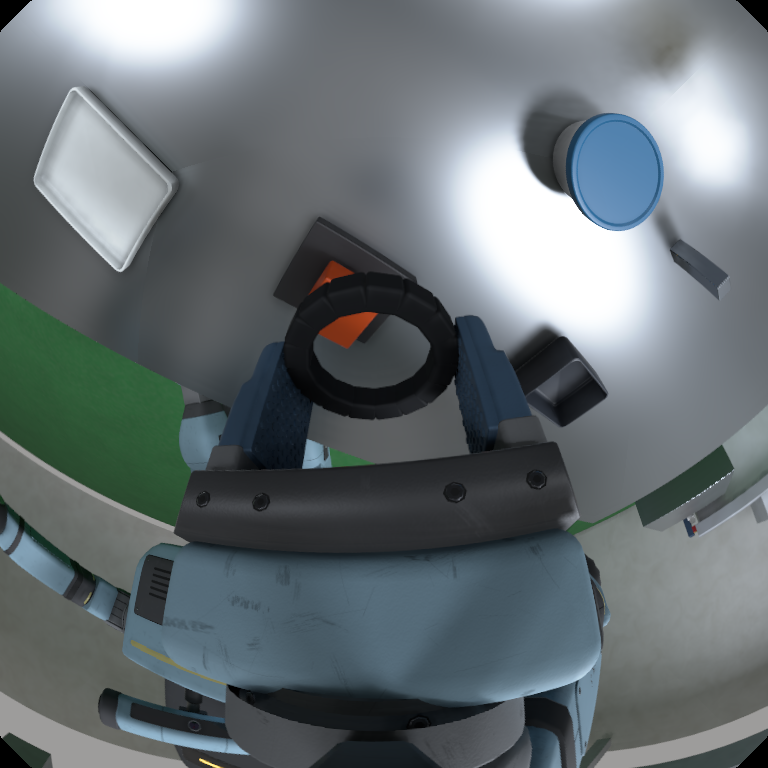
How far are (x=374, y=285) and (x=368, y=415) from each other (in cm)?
6.2

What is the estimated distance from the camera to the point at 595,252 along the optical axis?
26.0 centimetres

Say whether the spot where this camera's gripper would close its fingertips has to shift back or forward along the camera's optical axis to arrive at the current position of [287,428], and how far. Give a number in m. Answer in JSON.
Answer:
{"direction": "back", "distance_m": 0.018}

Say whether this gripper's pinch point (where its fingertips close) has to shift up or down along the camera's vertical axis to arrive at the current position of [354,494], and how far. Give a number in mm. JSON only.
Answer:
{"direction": "down", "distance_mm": 32}

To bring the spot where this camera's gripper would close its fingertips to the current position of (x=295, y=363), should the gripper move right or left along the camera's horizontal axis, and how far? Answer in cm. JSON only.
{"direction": "left", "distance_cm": 3.0}

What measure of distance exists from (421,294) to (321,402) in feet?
0.204

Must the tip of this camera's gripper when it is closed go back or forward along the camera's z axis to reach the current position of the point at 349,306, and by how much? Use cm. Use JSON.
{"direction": "back", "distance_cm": 3.4}

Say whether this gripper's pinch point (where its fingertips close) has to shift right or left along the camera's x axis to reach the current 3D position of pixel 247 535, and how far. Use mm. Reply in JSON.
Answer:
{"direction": "left", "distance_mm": 27}

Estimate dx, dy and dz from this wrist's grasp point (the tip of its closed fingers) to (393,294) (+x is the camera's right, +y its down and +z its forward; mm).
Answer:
(6, -19, -37)

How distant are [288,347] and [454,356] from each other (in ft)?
0.198

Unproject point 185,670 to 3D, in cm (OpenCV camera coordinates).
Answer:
(-36.0, 52.0, 31.4)

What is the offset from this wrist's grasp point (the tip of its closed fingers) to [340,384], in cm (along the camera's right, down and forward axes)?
(-1.5, 0.9, 0.4)

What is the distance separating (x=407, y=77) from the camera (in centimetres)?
15.8

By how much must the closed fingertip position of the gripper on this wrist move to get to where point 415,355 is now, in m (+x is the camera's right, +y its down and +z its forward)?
(0.040, -0.025, 0.234)

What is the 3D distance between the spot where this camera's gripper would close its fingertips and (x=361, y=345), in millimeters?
226

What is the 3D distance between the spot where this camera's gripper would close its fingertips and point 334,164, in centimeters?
19.3

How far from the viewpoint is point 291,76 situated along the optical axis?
0.152 metres

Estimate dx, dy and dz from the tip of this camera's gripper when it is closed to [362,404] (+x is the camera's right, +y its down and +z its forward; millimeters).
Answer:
(-6, 17, 2)

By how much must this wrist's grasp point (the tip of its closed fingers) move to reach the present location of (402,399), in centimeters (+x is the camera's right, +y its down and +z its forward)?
(1.1, 1.5, 0.0)

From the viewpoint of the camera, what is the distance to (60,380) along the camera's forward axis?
1.504 meters
